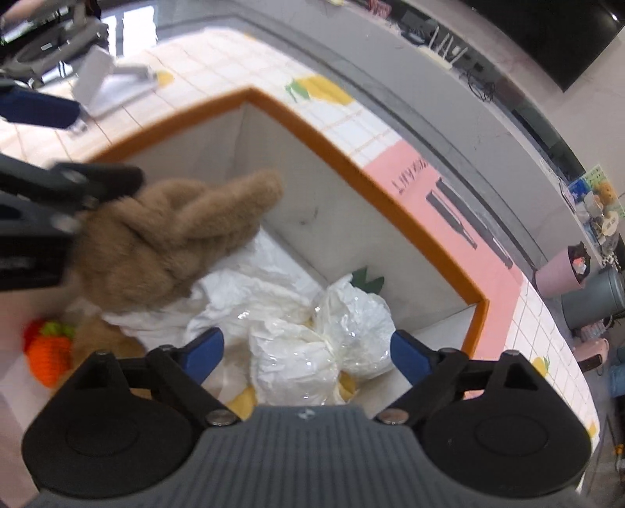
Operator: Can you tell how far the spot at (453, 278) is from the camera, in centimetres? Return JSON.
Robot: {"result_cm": 16.3}
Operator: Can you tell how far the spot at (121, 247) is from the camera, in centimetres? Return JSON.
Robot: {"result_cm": 10.4}
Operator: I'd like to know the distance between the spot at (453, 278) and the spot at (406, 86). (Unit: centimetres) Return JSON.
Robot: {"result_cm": 150.5}
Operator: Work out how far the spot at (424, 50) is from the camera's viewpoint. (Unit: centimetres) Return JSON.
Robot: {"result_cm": 111.5}
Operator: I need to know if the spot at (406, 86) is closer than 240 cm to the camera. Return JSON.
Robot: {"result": true}
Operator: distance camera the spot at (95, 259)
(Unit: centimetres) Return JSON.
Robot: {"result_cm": 9.9}
